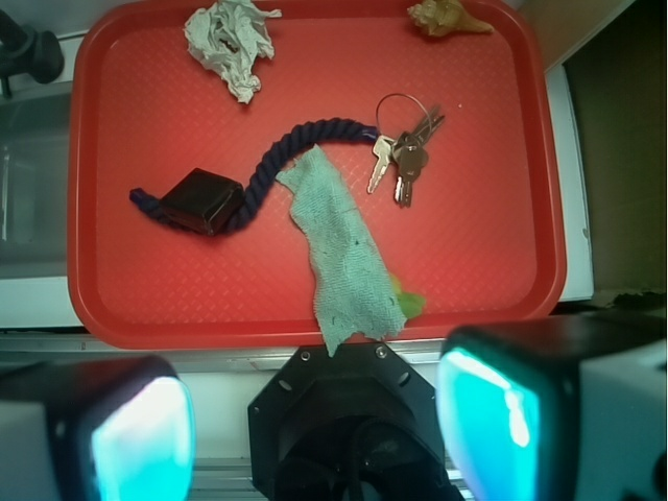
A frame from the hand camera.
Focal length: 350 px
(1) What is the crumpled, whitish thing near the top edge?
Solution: It looks like a crumpled piece of white paper or tissue.
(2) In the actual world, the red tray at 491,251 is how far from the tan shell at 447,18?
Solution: 8.0 in
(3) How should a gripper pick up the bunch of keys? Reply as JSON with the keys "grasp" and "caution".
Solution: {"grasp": "pinch the metal ring or the heads of the keys and lift gently", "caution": "the keys can swing and may snag on things nearby"}
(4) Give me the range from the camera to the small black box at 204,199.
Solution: 9.8 in
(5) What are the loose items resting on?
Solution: A red textured tray
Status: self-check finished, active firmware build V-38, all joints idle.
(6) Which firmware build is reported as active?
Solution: Build V-38
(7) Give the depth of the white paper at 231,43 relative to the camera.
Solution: 11.2 in
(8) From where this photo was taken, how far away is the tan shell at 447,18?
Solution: 11.0 in
